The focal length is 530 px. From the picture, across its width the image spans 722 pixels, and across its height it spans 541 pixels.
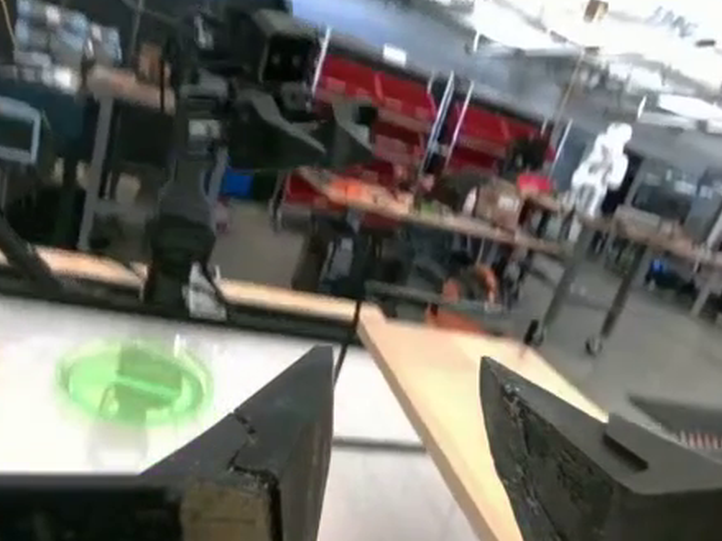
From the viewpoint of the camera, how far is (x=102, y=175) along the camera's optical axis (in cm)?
256.7

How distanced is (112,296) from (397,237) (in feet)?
9.198

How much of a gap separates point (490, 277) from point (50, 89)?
2.194 m

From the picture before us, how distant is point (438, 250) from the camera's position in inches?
146.22

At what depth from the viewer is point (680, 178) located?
4856 mm

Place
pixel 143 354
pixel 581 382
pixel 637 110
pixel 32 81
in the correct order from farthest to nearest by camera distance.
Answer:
pixel 637 110 > pixel 581 382 > pixel 32 81 > pixel 143 354

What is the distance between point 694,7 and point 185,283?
482.0 cm

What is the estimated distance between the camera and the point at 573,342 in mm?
3727

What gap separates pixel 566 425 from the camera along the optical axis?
0.239 ft

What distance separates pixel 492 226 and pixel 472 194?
0.875ft

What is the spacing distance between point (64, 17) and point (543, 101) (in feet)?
12.965

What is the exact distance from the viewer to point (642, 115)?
4.839 m

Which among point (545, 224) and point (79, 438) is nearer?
point (79, 438)

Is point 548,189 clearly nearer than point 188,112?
No

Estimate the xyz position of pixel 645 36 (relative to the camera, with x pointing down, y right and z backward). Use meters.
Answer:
(-1.993, 2.426, -4.589)

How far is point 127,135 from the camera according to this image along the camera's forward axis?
2.769 meters

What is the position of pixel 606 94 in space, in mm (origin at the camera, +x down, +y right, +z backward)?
(-1581, 2200, -4833)

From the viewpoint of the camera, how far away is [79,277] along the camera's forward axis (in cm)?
69.5

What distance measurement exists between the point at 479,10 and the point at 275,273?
304.9 centimetres

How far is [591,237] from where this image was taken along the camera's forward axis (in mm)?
3549

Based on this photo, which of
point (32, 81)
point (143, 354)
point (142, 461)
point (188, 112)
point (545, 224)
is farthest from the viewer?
point (545, 224)

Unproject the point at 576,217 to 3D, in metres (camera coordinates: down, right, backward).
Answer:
(-0.342, 1.403, -3.507)

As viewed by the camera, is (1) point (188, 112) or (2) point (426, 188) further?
(2) point (426, 188)
